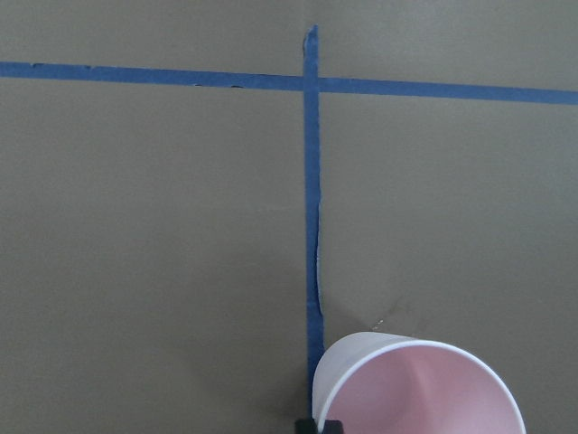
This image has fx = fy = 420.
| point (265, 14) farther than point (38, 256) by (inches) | 1.6 |
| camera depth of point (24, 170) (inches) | 9.3 |
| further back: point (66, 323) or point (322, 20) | point (322, 20) |
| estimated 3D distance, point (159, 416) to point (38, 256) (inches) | 4.3 |
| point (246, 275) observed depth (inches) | 9.5 |
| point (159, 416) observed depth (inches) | 8.8 |
